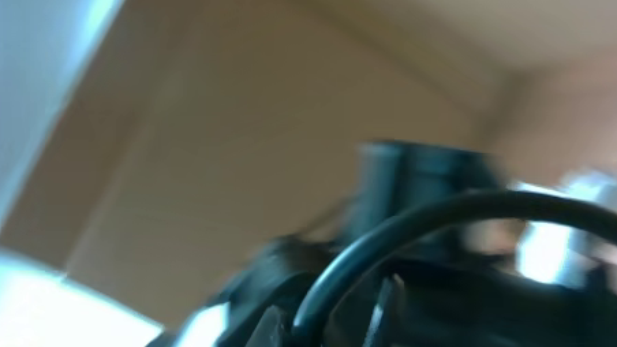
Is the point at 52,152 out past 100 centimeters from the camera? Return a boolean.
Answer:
False
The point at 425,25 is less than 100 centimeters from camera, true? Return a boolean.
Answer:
True
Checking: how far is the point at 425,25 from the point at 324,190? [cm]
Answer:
About 36.9 centimeters
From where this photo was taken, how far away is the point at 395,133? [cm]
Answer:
About 85.9 centimeters
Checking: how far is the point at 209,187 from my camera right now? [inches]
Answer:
About 31.7 inches
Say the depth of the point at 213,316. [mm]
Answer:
About 227 millimeters
